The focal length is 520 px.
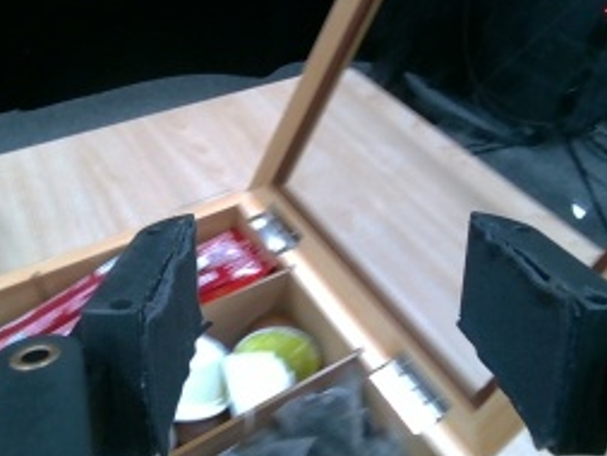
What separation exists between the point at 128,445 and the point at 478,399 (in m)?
0.22

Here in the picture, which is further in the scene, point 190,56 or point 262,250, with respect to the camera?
point 190,56

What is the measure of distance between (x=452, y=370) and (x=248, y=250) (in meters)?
0.15

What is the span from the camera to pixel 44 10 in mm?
1100

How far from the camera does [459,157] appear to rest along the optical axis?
0.890 ft

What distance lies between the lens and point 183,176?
19.45 inches

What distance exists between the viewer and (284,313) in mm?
344

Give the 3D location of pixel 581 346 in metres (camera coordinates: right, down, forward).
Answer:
(0.037, 0.016, 0.072)

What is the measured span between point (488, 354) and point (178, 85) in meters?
1.38

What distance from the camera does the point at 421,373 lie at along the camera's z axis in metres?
0.28

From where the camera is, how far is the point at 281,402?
0.878 ft

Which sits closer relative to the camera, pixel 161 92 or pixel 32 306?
pixel 32 306

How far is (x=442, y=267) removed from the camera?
277mm

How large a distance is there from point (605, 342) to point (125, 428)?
0.219 ft

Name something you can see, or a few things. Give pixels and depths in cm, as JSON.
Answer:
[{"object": "capsules", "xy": [277, 351], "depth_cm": 30.6}]

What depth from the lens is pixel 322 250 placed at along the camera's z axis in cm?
32.4

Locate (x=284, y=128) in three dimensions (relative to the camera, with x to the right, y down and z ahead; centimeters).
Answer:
(-1.3, -6.7, 34.9)

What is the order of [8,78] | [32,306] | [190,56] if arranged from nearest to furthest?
[32,306] → [8,78] → [190,56]
